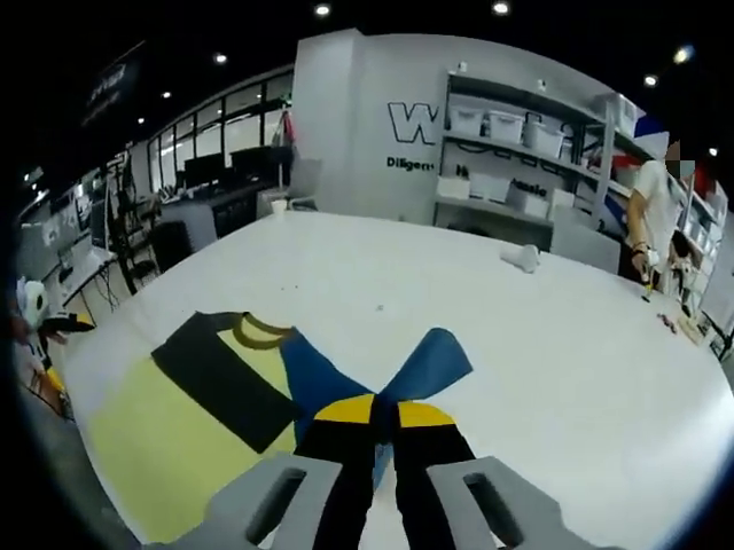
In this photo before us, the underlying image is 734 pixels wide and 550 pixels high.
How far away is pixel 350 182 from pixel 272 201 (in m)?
0.875

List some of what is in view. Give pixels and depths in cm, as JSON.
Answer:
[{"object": "blue sleeve", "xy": [431, 361], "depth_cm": 13.7}]

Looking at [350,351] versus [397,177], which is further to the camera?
[397,177]

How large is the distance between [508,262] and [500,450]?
0.625 metres

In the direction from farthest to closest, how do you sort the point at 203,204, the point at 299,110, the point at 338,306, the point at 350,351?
the point at 299,110 → the point at 203,204 → the point at 338,306 → the point at 350,351

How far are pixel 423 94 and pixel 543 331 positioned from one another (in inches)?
99.85

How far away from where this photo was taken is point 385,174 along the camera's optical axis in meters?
2.437

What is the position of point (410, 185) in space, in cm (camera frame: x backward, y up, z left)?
(-243.1, 108.4, -31.0)

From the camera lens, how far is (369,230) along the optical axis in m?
0.873

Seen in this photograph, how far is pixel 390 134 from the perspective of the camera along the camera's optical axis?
2206 millimetres

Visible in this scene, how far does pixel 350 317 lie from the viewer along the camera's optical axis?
44.9 cm

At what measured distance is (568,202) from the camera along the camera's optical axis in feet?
5.095

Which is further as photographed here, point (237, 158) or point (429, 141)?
point (237, 158)

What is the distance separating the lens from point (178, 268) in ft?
1.896

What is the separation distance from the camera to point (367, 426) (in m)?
0.077

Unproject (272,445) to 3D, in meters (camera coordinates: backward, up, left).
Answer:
(-0.224, -0.191, 0.130)

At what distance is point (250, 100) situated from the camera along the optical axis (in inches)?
102.40

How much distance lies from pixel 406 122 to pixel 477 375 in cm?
255.2
